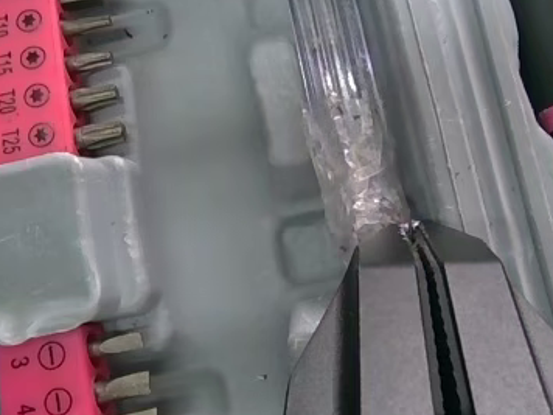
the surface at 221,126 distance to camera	12.2 centimeters
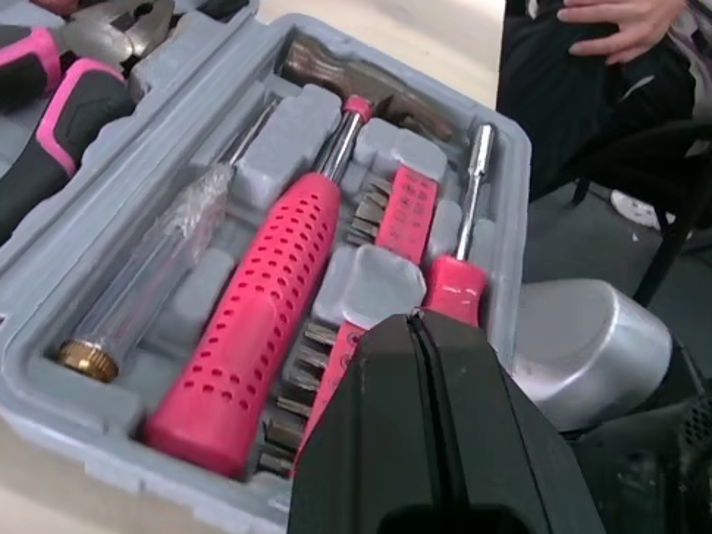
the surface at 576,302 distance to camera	34.7 centimeters
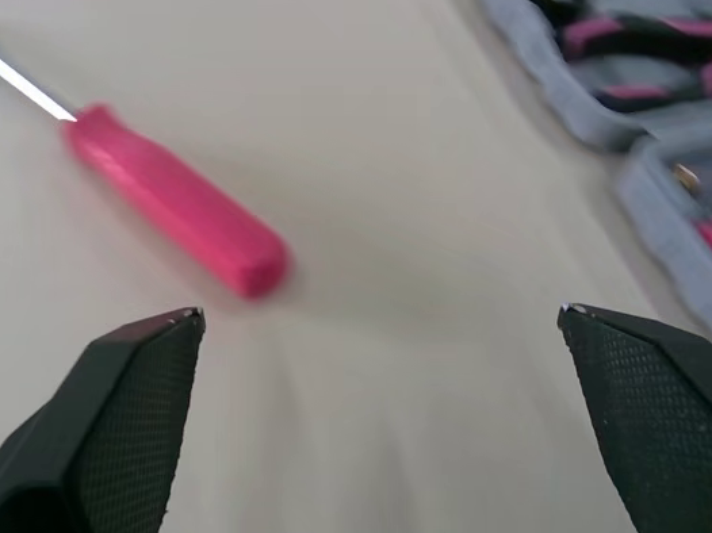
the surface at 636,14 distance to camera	26.5 centimeters
